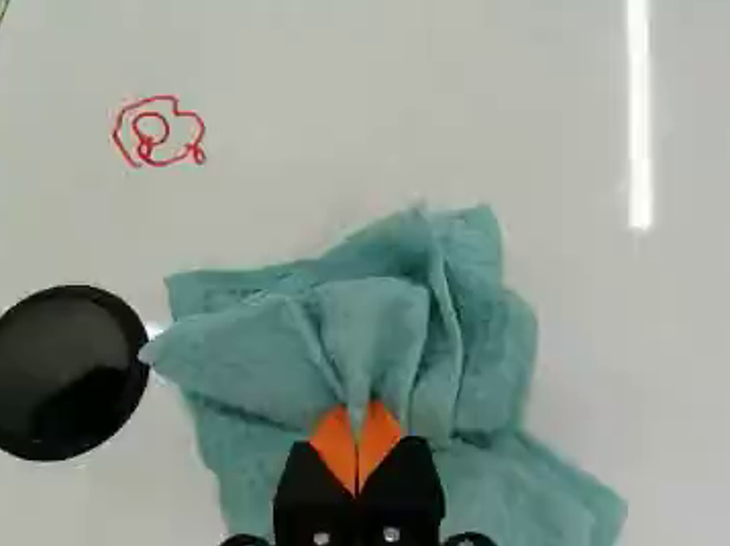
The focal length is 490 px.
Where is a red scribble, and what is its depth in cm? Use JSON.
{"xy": [155, 119], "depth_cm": 28.2}
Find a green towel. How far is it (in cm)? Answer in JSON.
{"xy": [404, 316], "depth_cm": 17.3}
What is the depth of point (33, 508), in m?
0.226
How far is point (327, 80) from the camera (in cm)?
28.8
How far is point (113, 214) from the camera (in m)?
0.266
